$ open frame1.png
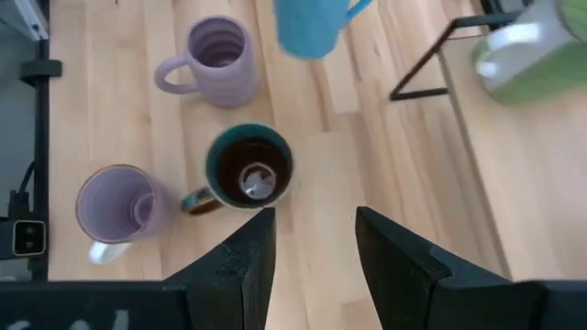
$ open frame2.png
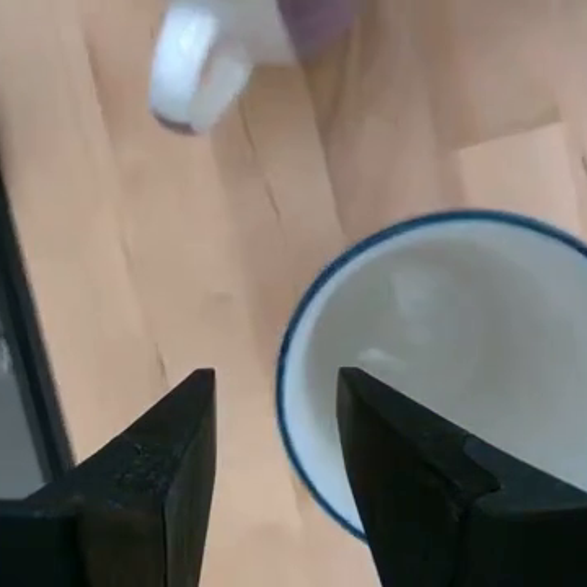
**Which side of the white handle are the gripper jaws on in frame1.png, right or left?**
Left.

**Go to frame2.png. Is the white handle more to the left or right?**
Left.

